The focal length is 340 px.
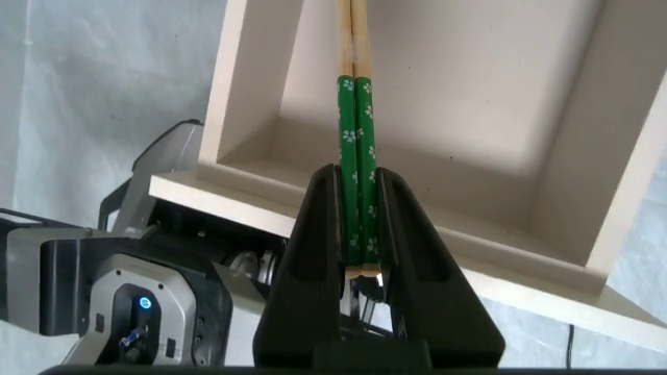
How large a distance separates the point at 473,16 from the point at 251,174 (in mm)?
306

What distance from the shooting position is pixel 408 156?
0.41 m

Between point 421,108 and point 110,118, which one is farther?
point 110,118

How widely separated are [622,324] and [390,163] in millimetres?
256

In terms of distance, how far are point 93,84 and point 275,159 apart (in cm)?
77.7

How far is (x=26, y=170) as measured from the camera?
987mm

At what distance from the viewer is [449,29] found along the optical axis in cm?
39.1

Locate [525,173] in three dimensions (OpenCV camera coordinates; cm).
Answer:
(22.6, -1.8, 39.7)

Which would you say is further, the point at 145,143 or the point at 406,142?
the point at 145,143

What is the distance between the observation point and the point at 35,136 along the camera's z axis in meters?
0.96

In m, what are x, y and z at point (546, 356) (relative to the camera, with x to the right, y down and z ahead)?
(0.499, 0.392, 0.788)

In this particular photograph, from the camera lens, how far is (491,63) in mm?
389

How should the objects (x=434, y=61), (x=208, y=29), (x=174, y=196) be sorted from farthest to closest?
(x=208, y=29), (x=434, y=61), (x=174, y=196)

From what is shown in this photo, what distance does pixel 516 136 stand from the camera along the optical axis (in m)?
0.40

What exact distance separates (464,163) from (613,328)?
0.22m

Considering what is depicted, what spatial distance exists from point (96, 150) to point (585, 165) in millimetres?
1081

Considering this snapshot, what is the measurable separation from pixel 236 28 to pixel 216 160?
120 millimetres

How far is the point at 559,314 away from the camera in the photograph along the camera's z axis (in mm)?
236

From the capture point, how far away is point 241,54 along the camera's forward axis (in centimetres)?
30.8

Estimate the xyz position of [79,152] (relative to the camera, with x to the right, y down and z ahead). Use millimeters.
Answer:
(-704, -101, 941)

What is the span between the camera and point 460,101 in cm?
40.1

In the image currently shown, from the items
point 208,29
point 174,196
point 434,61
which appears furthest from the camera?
point 208,29

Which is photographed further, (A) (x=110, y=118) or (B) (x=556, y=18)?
(A) (x=110, y=118)
